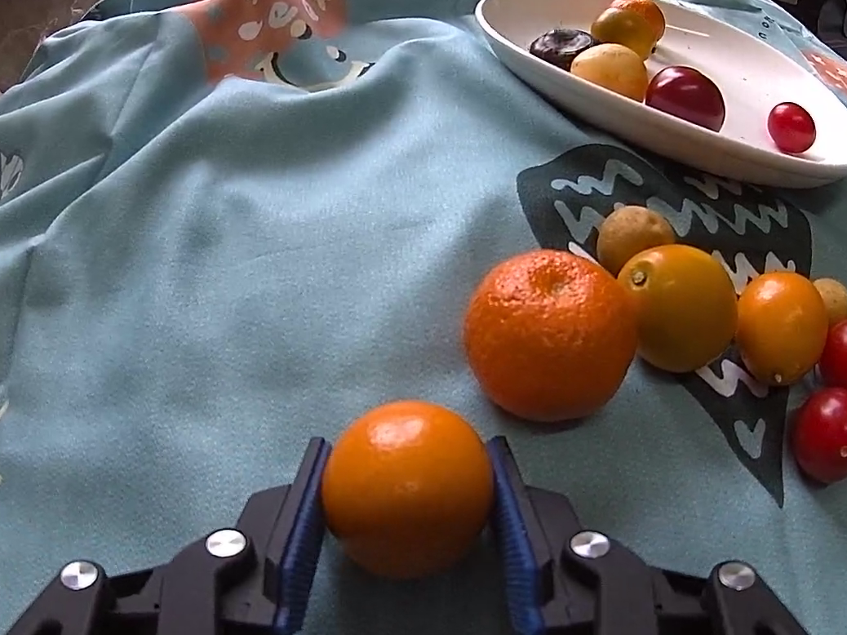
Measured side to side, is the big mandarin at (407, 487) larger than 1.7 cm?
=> yes
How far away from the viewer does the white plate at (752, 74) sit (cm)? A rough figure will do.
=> ~28 cm
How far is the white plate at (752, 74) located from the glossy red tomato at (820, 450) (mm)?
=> ~319 mm
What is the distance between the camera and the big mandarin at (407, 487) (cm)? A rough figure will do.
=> ~9 cm
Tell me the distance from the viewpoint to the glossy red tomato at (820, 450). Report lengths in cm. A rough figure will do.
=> ~10 cm
